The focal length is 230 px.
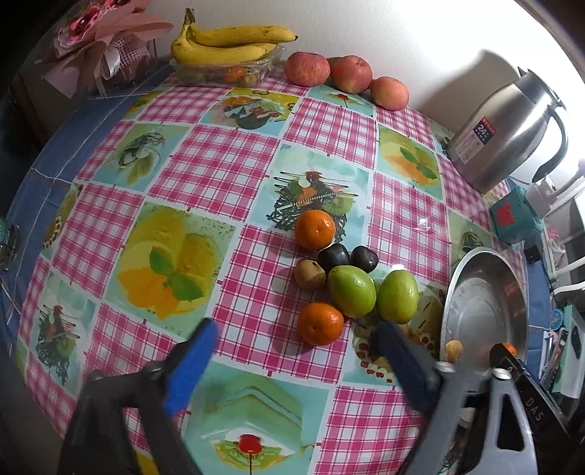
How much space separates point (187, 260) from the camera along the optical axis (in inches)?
7.42

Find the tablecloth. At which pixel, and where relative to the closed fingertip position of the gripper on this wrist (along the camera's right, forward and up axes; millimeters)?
(204,171), offset (-100, 90, 129)

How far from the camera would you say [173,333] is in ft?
0.543

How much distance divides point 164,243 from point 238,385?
0.479ft

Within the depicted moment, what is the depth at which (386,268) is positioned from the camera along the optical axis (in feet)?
0.710

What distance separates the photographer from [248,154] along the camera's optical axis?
0.236 meters

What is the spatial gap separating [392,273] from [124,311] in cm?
25.2

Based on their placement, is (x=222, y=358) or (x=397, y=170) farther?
(x=397, y=170)

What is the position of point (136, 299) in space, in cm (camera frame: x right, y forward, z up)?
(-14.9, 16.8, -3.9)

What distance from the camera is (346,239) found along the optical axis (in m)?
0.220

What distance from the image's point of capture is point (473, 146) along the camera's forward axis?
0.250 metres

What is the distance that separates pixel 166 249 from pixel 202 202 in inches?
2.31

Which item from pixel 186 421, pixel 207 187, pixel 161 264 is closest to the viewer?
pixel 186 421

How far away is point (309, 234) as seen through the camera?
7.34 inches

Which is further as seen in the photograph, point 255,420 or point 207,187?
point 207,187

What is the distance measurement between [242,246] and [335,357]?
13.0 cm

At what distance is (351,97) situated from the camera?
316 mm

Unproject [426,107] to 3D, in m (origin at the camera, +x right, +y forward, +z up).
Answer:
(0.272, 0.331, 0.312)
